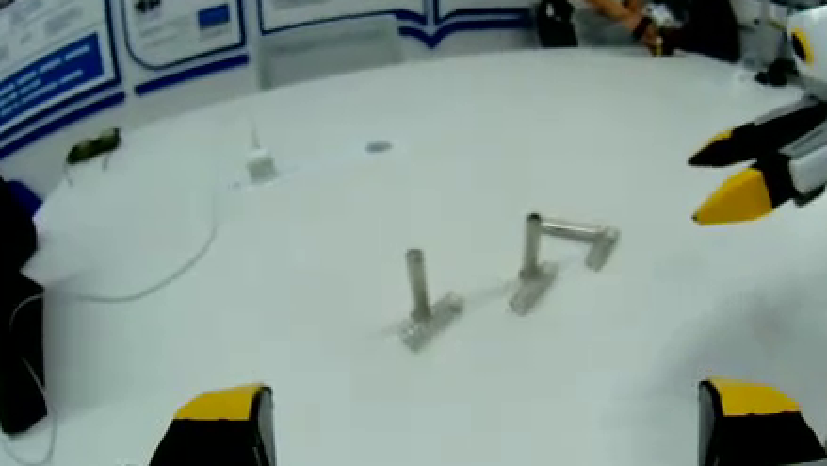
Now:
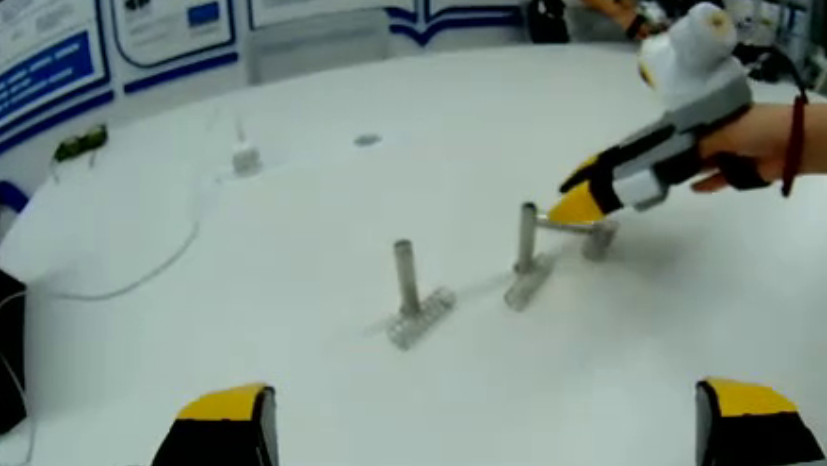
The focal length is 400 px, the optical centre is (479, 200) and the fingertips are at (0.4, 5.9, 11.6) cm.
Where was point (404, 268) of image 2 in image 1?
[415, 275]
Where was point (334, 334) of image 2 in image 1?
[348, 338]
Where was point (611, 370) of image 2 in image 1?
[613, 374]
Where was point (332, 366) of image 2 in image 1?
[345, 368]
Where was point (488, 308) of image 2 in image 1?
[495, 313]
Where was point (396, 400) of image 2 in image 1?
[407, 400]
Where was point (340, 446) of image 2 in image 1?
[352, 442]
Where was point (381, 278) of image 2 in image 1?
[393, 284]
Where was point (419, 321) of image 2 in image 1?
[429, 325]
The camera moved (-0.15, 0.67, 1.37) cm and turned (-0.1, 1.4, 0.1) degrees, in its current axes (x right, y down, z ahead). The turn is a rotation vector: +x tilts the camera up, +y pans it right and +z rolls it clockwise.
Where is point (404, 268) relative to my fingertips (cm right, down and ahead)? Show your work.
In image 1: (415, 275)
Lens distortion: small
Without the rotation = (415, 275) rotated by (0.1, -1.4, -0.1) degrees = (405, 275)
Parallax in y = 275 − 268 = 7 px, too small to triangulate
Depth by eye ≈ 24.4 cm
Right of the camera = (x − centre x) × depth ÷ focal length = (404 − 479) × 24.4 ÷ 400 = -4.6 cm
Down from the camera = (y − centre y) × depth ÷ focal length = (268 − 200) × 24.4 ÷ 400 = 4.1 cm
From the fingertips = (right, down, depth) − fingertips = (-4.6, 4.1, 24.4) − (0.4, 5.9, 11.6) = (-5.0, -1.8, 12.8) cm
Between the fingers? no
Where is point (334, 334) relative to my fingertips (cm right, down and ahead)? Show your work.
In image 1: (348, 338)
Lens distortion: too large to triangulate
Depth by eye ≈ 24.7 cm
Right of the camera ≈ -9.8 cm
Down from the camera ≈ 9.1 cm
From the fingertips = (right, down, depth) − fingertips = (-9.8, 9.1, 24.7) − (0.4, 5.9, 11.6) = (-10.2, 3.2, 13.1) cm
Between the fingers? no
